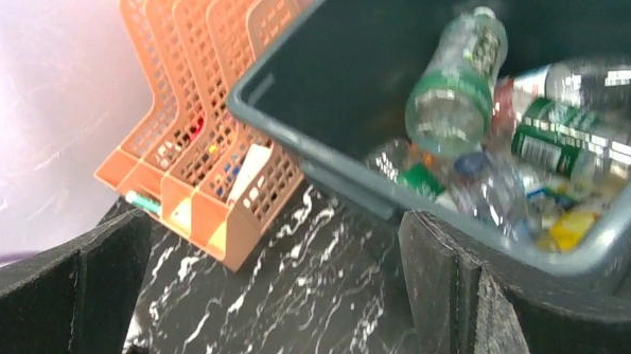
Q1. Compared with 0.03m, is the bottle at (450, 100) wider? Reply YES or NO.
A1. YES.

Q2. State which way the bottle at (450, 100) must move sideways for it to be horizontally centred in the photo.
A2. Left.

